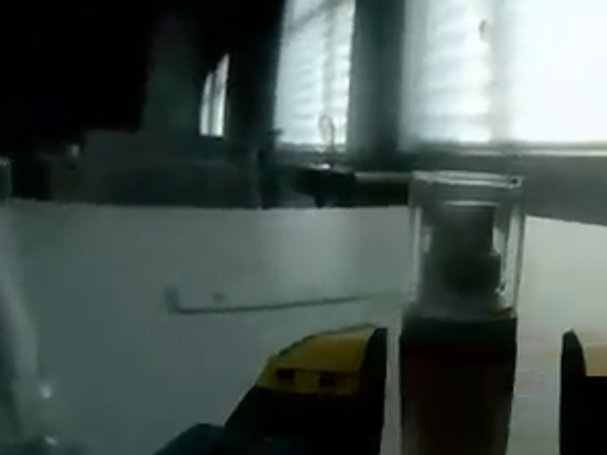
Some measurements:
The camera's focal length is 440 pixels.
**Question:** 20 cm — is the spot at x=433, y=223 closer than that to the camera?
**Answer:** Yes

**Question:** Depth to the spot at x=204, y=242, please. Answer in centimetres.
**Answer:** About 63.8 cm

**Question:** How far away does the spot at x=132, y=161 sit from the point where this was shot? Answer in centimetres.
**Answer:** About 104.8 cm

**Question:** Give me the range from the camera to the spot at x=210, y=387. Answer in centimetres.
**Answer:** About 23.2 cm

**Question:** Can you tell how far the spot at x=73, y=231 is from the camera? Answer in centimetres.
**Answer:** About 62.8 cm

**Question:** Camera distance of the spot at x=529, y=75? Answer in centimetres.
**Answer:** About 132.2 cm

**Question:** Based on this photo, what's the distance between the spot at x=433, y=223 and the spot at x=210, y=387? Answer in centimetres.
**Answer:** About 18.3 cm

